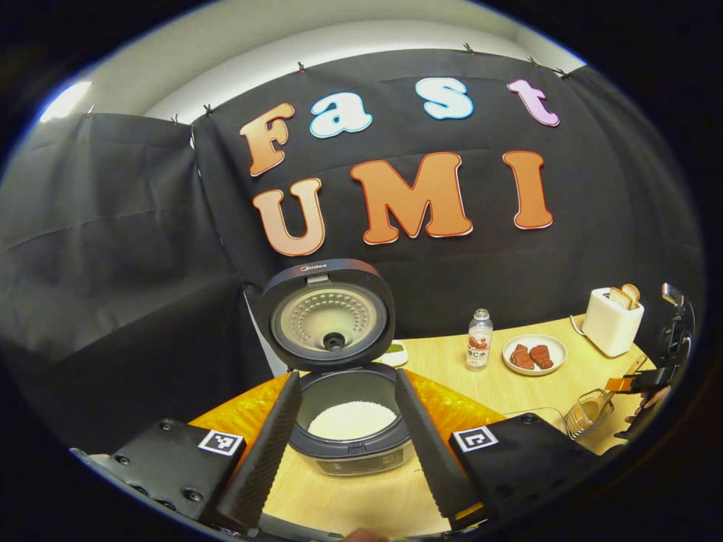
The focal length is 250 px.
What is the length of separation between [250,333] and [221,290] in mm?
292

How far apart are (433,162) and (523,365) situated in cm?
72.3

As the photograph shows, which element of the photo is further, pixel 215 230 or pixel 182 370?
pixel 215 230

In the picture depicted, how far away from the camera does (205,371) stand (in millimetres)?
748

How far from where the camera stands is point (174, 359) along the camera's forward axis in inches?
24.66

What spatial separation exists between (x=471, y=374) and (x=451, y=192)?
2.002 ft

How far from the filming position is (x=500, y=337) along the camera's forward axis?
711mm

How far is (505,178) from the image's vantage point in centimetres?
60.7

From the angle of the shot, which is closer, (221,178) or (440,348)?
(440,348)

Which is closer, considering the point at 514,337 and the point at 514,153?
the point at 514,153

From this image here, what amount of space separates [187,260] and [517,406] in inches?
47.68

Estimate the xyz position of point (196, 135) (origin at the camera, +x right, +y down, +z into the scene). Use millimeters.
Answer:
(-833, -816, 842)

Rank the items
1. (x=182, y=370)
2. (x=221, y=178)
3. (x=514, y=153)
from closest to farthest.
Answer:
1. (x=514, y=153)
2. (x=182, y=370)
3. (x=221, y=178)

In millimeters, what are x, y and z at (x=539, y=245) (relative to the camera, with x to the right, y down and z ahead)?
(591, -98, 632)

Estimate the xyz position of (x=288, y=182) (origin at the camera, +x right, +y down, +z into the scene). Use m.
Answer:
(-0.268, -0.381, 0.823)

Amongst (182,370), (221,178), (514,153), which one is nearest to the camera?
(514,153)

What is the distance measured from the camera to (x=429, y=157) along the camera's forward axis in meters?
0.656

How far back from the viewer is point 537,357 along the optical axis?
20.24 inches

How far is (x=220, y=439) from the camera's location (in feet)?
0.186

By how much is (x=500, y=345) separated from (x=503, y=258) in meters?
0.321

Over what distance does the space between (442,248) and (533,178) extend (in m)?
0.428

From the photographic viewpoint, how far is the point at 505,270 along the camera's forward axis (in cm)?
70.3

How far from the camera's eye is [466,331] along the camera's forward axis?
820 mm
